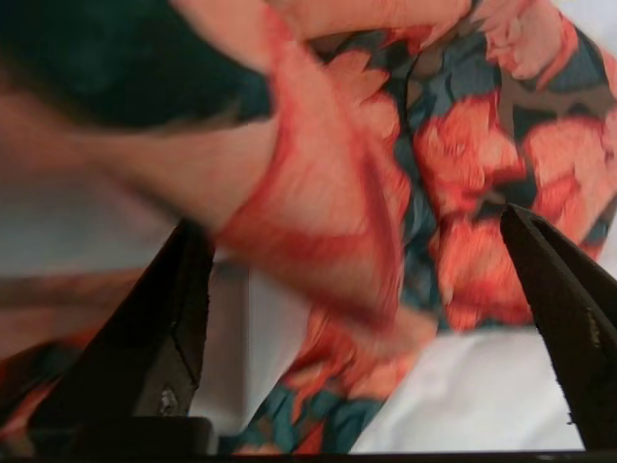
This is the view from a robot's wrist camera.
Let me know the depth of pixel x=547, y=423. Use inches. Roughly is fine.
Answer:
10 inches
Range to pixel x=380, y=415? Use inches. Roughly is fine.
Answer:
12 inches
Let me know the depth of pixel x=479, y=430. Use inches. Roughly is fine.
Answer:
11 inches
